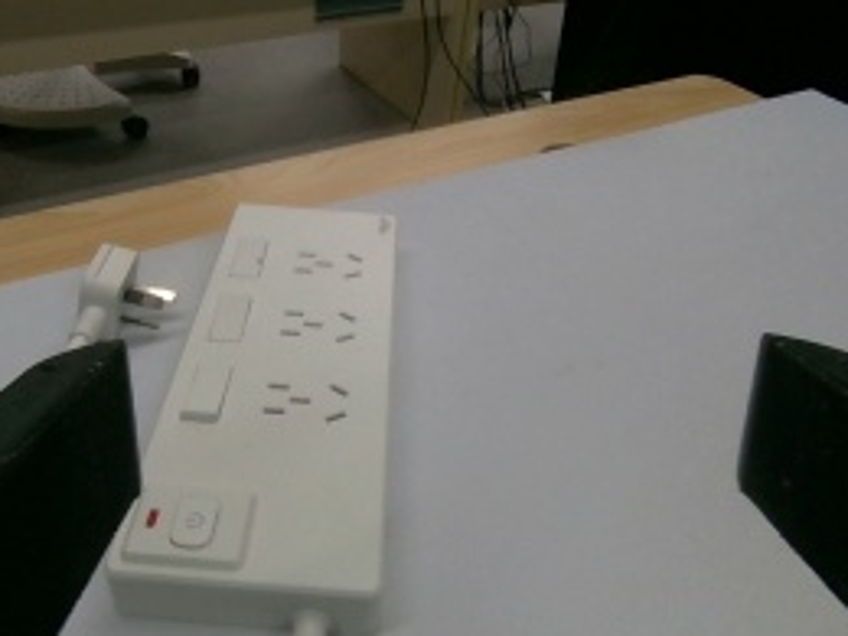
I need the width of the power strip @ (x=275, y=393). 8.5 cm
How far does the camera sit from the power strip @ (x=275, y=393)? 27.4 cm
